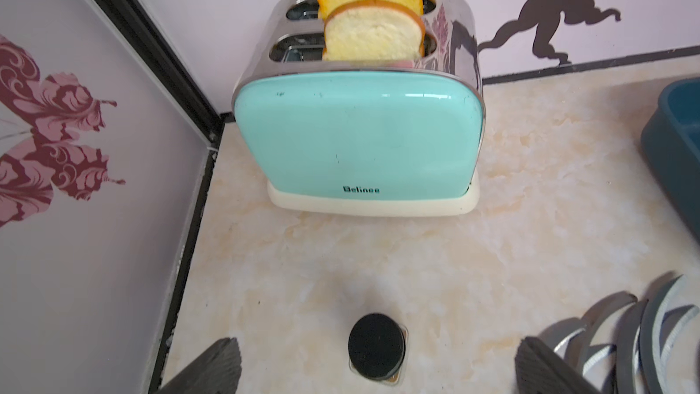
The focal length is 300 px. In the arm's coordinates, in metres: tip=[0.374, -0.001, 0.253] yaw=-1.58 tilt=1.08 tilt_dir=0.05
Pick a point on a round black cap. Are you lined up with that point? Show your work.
Round black cap: pixel (377, 342)
Going straight down, the gripper lands at: (402, 389)
Gap right in the picture ≈ -0.012 m
Gap up in the picture ≈ 0.025 m
Picture right, in the arm's axes = (cos(yaw), sin(yaw)) = (cos(-1.58), sin(-1.58)) = (-0.009, -1.000)
Picture up, in the arm's axes = (-sin(yaw), cos(yaw)) = (1.000, -0.009)
Move = gap right * picture right + gap up * picture up = -0.012 * (-0.009, -1.000) + 0.025 * (1.000, -0.009) = (0.025, 0.012) m
New position = tip + move = (0.374, -0.001) + (0.025, 0.012) = (0.399, 0.011) m
Length of the move = sqrt(0.025^2 + 0.012^2) = 0.028 m
Lined up (within 0.02 m)? 0.028 >= 0.02, so no
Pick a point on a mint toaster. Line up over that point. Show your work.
Mint toaster: pixel (363, 136)
Going straight down, the gripper lands at: (402, 389)
Gap right in the picture ≈ -0.020 m
Gap up in the picture ≈ 0.177 m
Picture right, in the arm's axes = (cos(yaw), sin(yaw)) = (cos(-1.58), sin(-1.58)) = (-0.009, -1.000)
Picture up, in the arm's axes = (-sin(yaw), cos(yaw)) = (1.000, -0.009)
Move = gap right * picture right + gap up * picture up = -0.020 * (-0.009, -1.000) + 0.177 * (1.000, -0.009) = (0.177, 0.018) m
New position = tip + move = (0.374, -0.001) + (0.177, 0.018) = (0.551, 0.017) m
Length of the move = sqrt(0.177^2 + 0.018^2) = 0.178 m
Lined up before the move (within 0.02 m)? 0.178 >= 0.02, so no
